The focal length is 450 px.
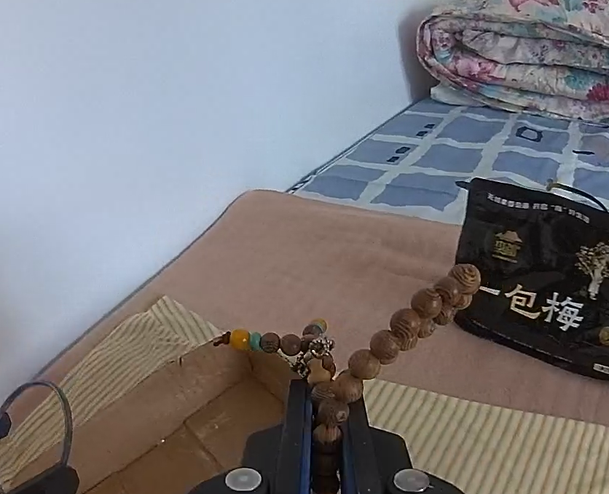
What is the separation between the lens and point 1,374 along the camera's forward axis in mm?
439

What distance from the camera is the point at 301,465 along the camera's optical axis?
80 mm

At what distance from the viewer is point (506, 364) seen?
37.9cm

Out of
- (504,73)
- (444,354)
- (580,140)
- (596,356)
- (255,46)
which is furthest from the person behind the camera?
(504,73)

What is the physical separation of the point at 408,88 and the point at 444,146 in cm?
36.7

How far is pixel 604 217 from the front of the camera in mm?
305

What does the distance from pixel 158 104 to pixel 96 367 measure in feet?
1.135

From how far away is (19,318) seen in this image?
45.5 centimetres

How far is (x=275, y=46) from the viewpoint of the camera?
71.4cm

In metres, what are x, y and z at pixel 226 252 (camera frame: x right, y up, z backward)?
(-0.107, -0.007, -0.615)

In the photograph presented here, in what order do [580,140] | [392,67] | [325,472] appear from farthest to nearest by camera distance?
1. [392,67]
2. [580,140]
3. [325,472]

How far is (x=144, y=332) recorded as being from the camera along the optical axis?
0.493m

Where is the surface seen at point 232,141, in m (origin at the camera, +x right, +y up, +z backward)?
(-0.113, 0.168, -0.690)

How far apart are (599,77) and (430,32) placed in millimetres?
430

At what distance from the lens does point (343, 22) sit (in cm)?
85.2

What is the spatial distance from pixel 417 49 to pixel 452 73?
0.110m

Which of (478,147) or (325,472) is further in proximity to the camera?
(478,147)

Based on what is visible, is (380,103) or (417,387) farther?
(380,103)

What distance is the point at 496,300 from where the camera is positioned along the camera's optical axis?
1.270 feet

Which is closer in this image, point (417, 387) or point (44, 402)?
point (417, 387)

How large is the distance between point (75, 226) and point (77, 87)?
170 mm

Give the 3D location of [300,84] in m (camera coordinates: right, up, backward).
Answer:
(-0.008, 0.302, -0.790)

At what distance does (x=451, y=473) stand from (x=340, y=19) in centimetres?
84.5
